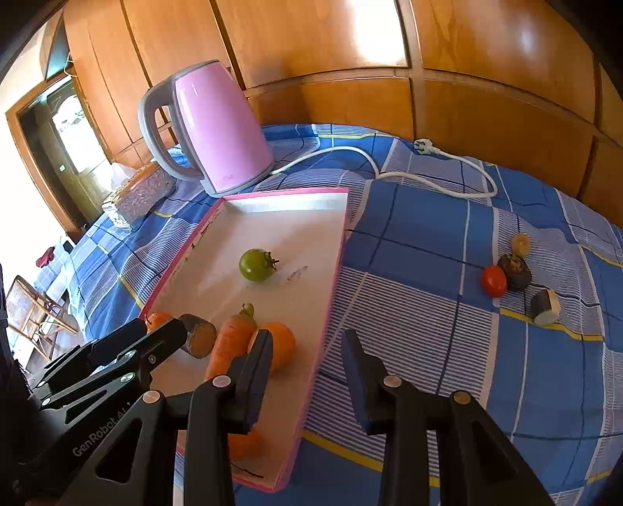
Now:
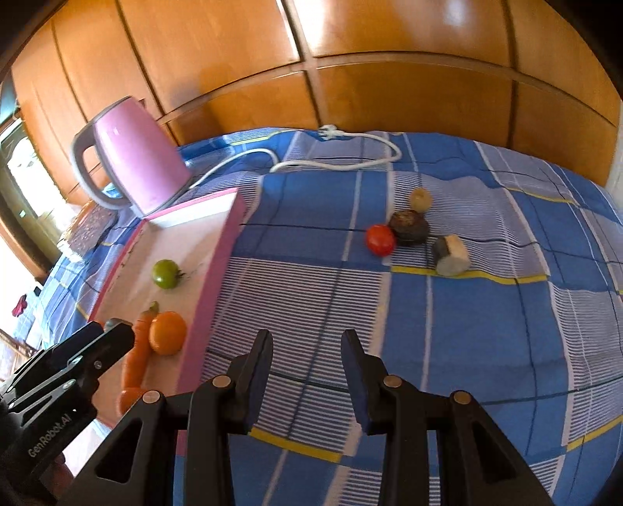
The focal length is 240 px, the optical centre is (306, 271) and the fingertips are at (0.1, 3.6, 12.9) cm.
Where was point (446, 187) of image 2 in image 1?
[538, 235]
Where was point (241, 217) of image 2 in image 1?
[348, 222]
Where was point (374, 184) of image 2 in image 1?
[482, 219]
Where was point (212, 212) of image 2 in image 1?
[310, 208]
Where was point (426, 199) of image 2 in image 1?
[527, 246]
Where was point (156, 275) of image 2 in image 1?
[246, 267]
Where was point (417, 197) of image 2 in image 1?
[520, 243]
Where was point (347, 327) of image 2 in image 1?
[465, 364]
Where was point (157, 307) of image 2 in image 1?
[251, 310]
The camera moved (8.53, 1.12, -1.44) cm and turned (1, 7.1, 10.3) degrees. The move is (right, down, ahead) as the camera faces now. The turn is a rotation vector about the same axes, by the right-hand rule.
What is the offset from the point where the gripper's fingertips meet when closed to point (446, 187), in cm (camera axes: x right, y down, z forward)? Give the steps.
In image 1: (538, 235)
Lens distortion: too large to triangulate
Depth by eye ~ 24.0 cm
Right of the camera ~ 16.9 cm
Down from the camera ~ -10.2 cm
Offset = (right, down, depth) - fingertips = (16.9, -10.2, 24.0) - (0.1, 3.6, 12.9) = (16.8, -13.8, 11.1) cm
Between the fingers? no
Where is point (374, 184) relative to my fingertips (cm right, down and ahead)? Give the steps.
In image 1: (482, 219)
Lens distortion: too large to triangulate
Depth by eye ~ 26.4 cm
Right of the camera ~ 8.1 cm
Down from the camera ~ -10.4 cm
Offset = (right, down, depth) - fingertips = (8.1, -10.4, 26.4) - (0.1, 3.6, 12.9) = (8.0, -14.0, 13.5) cm
Between the fingers? no
